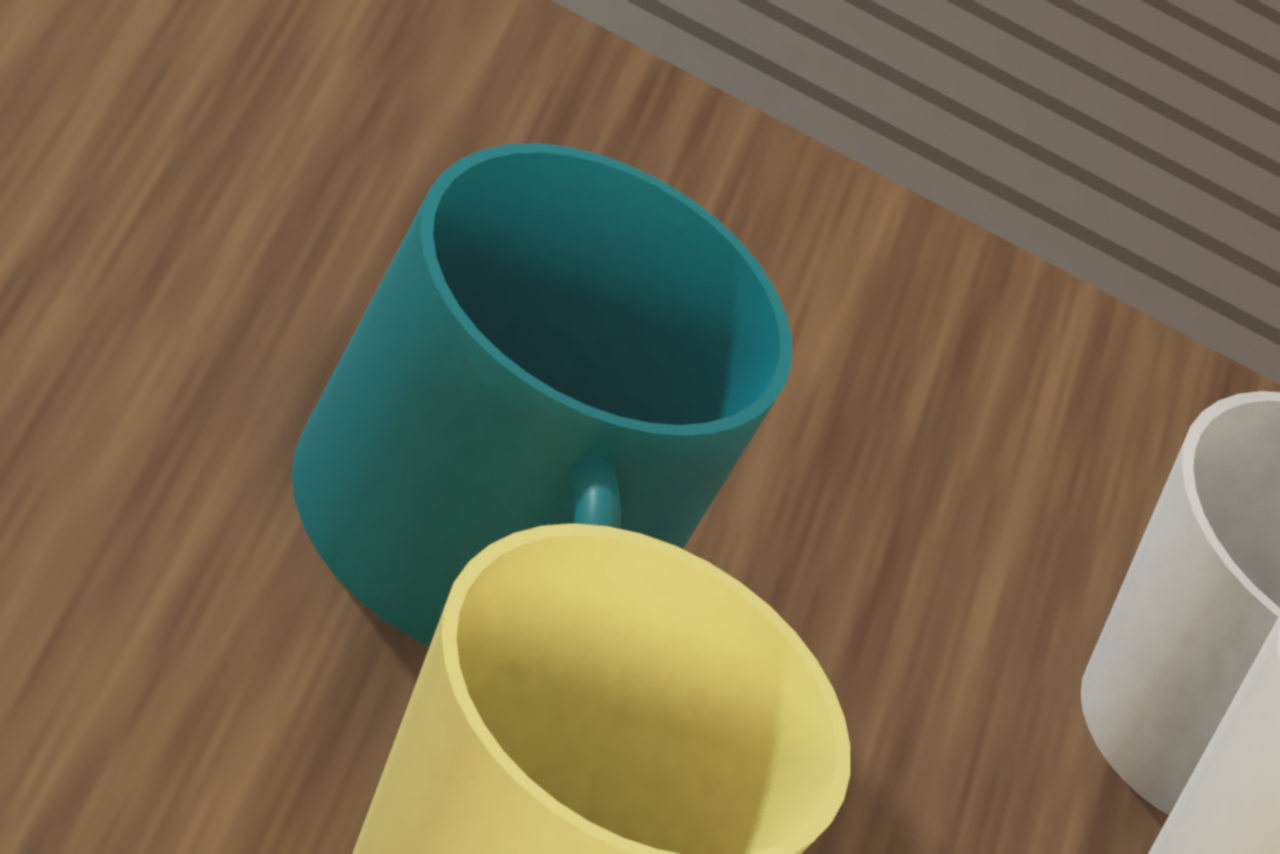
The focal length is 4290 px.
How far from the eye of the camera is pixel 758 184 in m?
1.137

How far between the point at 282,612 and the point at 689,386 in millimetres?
113

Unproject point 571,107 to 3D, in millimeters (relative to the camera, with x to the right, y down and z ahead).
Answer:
(-18, -84, 1126)

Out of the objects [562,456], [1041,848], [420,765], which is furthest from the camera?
[1041,848]

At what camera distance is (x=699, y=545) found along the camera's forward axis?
3.363 ft

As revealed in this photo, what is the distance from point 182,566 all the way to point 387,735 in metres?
0.060

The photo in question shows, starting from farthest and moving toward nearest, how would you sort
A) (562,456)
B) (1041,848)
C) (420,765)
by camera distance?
(1041,848) > (562,456) > (420,765)

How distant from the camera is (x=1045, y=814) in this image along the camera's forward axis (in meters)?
1.009

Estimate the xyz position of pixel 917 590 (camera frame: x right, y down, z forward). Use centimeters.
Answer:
(6.8, 4.0, 104.7)

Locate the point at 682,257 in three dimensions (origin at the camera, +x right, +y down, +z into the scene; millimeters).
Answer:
(10, -39, 987)

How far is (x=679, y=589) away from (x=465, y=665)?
0.045 m

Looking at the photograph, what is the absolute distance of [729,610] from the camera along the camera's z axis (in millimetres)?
859

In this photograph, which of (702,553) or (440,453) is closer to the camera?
(440,453)

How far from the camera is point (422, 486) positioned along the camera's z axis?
93.9cm

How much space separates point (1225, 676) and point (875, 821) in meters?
0.088

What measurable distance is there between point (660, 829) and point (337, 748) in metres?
0.086

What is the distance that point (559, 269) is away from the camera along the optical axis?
99.9 centimetres

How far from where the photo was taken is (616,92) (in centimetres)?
113.9

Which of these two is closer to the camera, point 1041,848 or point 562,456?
point 562,456

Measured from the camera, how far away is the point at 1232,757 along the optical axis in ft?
3.008

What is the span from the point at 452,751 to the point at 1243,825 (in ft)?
0.642

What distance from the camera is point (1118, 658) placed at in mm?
1022
